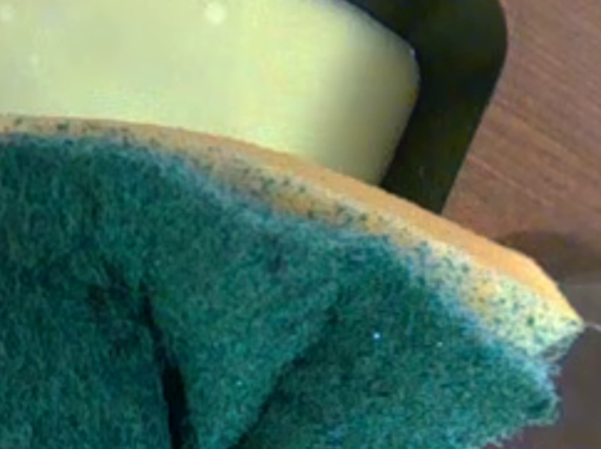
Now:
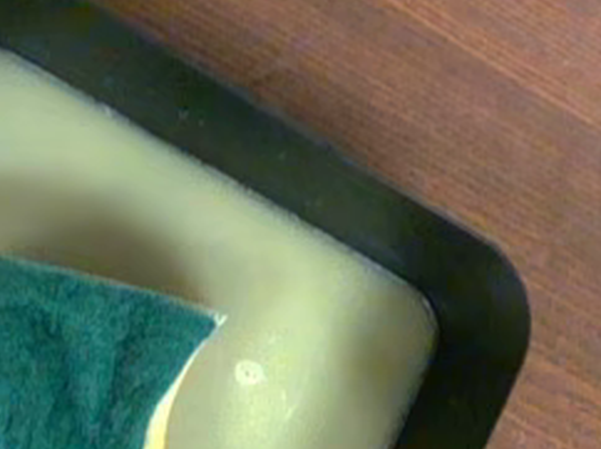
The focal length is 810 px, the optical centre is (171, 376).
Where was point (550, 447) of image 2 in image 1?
[523, 198]
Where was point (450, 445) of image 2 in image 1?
[439, 154]
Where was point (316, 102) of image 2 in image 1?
out of view
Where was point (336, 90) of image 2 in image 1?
out of view
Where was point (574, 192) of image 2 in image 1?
out of view
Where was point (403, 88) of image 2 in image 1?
out of view
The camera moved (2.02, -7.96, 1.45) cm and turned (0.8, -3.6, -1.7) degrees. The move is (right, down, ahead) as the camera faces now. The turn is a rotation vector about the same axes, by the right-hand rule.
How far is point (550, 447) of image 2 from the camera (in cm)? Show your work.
Same point in image 1: (523, 198)
Lens distortion: small
Without the rotation = (523, 198) rotated by (-0.8, 3.6, 1.7) degrees = (589, 216)
Shift in y = 216 - 447 = -231 px
Pixels from centre = 216 - 376 = -160 px
Depth = (focal length * move down - pixels from centre * move ahead) / shift = (810 * (-7.96) - (-160) * 1.45) / (-231) = (-6447.6 - (-232)) / (-231) = -6215.6 / (-231) = 26.9 cm
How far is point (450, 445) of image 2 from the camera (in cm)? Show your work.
Same point in image 1: (439, 154)
Lens distortion: small
Without the rotation = (439, 154) rotated by (-0.8, 3.6, 1.7) degrees = (502, 170)
Shift in y = 170 - 445 = -275 px
Pixels from centre = 170 - 376 = -206 px
Depth = (focal length * move down - pixels from centre * move ahead) / shift = (810 * (-7.96) - (-206) * 1.45) / (-275) = (-6447.6 - (-298.7)) / (-275) = -6148.9 / (-275) = 22.4 cm
